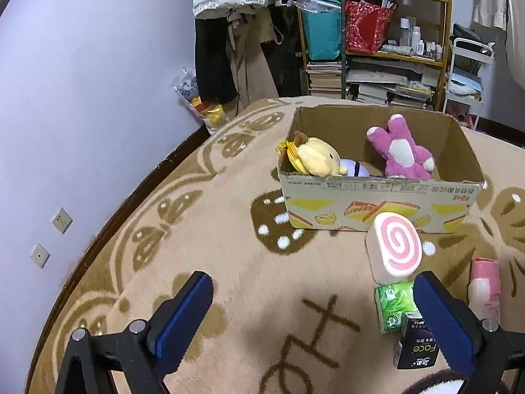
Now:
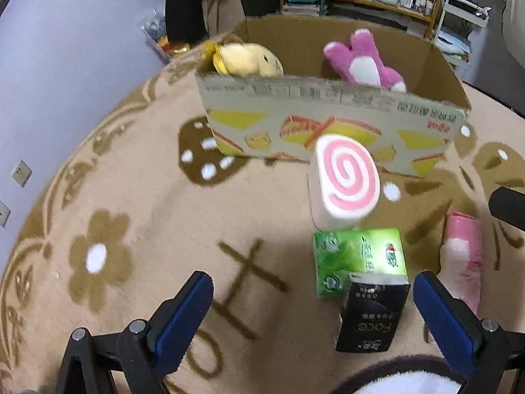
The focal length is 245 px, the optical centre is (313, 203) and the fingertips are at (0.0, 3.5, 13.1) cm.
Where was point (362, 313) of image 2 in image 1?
[415, 339]
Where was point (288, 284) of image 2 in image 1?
[360, 325]
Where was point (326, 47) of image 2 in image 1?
[368, 131]
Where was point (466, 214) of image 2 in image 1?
[486, 258]
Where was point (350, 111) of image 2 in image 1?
[397, 195]
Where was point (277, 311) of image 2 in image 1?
[353, 346]
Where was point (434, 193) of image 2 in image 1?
[461, 245]
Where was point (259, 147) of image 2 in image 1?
[326, 222]
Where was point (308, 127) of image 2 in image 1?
[366, 208]
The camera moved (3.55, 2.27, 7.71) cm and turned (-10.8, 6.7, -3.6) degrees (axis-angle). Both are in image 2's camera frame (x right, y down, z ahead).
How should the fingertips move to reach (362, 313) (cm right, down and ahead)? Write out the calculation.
Same point in image 1: (415, 339)
Lens distortion: too large to triangulate
Depth by eye ≈ 15.8 cm
Right of the camera ≈ 3.4 cm
Down from the camera ≈ 7.7 cm
Offset = (right, down, depth) - fingertips = (3.4, 7.7, 15.8) - (0.0, 3.5, 13.1) = (3.4, 4.2, 2.7) cm
If I closed now, would that point be between the fingertips? no
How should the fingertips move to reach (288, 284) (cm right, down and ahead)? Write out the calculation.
Same point in image 1: (360, 325)
Lens distortion: too large to triangulate
Depth by eye ≈ 20.0 cm
Right of the camera ≈ -2.1 cm
Down from the camera ≈ 6.9 cm
Offset = (right, down, depth) - fingertips = (-2.1, 6.9, 20.0) - (0.0, 3.5, 13.1) = (-2.1, 3.4, 6.9) cm
If I closed now, would that point be between the fingertips? no
